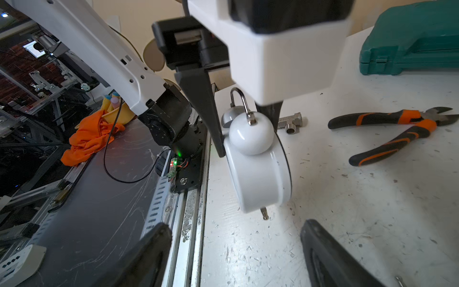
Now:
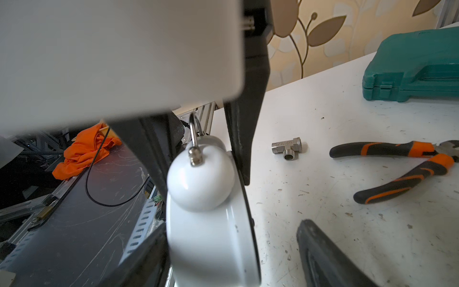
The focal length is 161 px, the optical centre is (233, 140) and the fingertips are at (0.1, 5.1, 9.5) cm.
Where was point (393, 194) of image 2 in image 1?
[383, 155]
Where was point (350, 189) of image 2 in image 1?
[346, 154]
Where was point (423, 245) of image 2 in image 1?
[405, 194]
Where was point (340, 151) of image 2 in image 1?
[337, 122]
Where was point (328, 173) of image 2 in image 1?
[327, 143]
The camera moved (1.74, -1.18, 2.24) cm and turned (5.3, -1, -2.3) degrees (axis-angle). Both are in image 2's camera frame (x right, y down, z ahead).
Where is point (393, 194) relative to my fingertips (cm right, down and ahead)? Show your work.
Same point in image 1: (383, 155)
Lens distortion: small, but non-square pixels can throw off triangulation
Estimated depth ~ 18.9 cm
Right of the camera ~ 18.9 cm
Down from the camera ~ 5.9 cm
From the fingertips = (right, down, depth) - fingertips = (18.9, 5.9, 18.9) - (0.1, 5.1, 9.5) = (18.8, 0.8, 9.4) cm
Between the fingers? no
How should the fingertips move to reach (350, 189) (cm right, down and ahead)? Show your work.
Same point in image 1: (346, 154)
Lens distortion: small, but non-square pixels can throw off triangulation
Estimated depth ~ 22.2 cm
Right of the camera ~ 16.2 cm
Down from the camera ~ 6.3 cm
From the fingertips = (right, down, depth) - fingertips = (16.2, 6.3, 22.2) - (0.1, 5.1, 9.5) = (16.1, 1.2, 12.7) cm
Between the fingers? no
